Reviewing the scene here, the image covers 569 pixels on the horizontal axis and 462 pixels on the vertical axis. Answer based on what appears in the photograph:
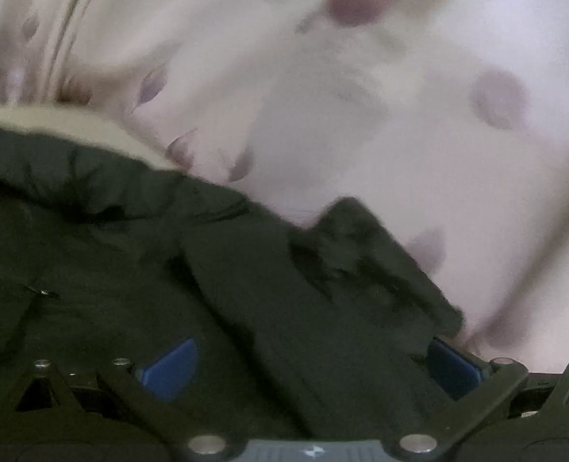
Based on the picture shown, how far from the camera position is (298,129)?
434 millimetres

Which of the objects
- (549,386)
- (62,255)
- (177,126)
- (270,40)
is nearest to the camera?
(549,386)

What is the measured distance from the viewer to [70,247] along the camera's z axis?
27.0 cm

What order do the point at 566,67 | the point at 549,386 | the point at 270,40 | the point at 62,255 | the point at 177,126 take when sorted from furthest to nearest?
1. the point at 177,126
2. the point at 270,40
3. the point at 566,67
4. the point at 62,255
5. the point at 549,386

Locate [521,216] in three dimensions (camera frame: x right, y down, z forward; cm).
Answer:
(29.6, -2.2, 37.9)

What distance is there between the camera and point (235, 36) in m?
0.49

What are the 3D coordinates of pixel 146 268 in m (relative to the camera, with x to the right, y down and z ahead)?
(-0.124, 0.032, 0.303)

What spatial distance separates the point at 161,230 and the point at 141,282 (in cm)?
6.5

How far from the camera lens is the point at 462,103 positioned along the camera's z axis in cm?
37.9

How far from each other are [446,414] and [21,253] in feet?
0.99

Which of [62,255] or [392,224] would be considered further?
[392,224]

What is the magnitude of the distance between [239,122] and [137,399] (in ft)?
1.59

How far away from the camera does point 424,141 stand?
1.333 feet

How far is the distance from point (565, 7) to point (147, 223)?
1.889 feet

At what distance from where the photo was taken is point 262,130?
45.6 cm

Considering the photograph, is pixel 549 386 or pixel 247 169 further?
pixel 247 169

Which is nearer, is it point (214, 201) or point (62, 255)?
point (62, 255)

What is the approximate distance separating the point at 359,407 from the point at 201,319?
0.14 metres

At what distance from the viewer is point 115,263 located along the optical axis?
28.5 centimetres

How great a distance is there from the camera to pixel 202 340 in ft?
0.84

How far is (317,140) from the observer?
1.426ft

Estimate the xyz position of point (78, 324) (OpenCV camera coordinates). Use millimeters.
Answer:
(-143, 62, 211)

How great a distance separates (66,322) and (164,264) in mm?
124
